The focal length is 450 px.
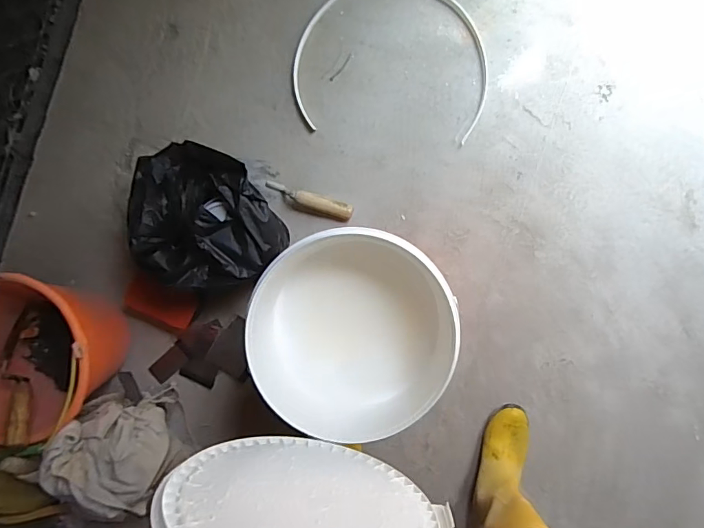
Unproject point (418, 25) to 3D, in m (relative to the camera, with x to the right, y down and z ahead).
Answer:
(0.152, -0.528, 0.979)

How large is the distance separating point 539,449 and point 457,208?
23.06 inches

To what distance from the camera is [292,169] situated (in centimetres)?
101.4

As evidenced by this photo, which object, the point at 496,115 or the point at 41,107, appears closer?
the point at 496,115

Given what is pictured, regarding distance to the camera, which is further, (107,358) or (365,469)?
(107,358)

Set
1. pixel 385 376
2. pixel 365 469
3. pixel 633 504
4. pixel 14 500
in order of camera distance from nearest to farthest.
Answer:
pixel 365 469
pixel 385 376
pixel 14 500
pixel 633 504

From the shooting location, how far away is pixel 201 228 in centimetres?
85.2

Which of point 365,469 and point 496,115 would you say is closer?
point 365,469

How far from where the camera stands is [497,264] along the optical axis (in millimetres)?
993

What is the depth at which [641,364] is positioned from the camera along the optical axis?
998 millimetres

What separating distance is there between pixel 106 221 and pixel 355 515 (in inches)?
34.12

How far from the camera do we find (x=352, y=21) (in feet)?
3.25

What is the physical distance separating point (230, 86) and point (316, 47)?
206 mm

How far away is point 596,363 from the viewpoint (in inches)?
39.41

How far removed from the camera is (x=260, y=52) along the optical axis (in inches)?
39.47

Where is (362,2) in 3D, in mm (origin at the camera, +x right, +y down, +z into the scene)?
(27, -574, 986)

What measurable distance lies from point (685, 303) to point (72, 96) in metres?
1.46

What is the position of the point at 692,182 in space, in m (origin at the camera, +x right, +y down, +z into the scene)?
(0.778, -0.187, 0.950)

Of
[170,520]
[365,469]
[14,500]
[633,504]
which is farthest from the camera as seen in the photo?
[633,504]

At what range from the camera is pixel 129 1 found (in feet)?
3.37

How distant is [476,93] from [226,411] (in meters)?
0.90

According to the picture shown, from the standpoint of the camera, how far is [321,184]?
101.1 centimetres

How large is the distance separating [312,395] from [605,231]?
733mm
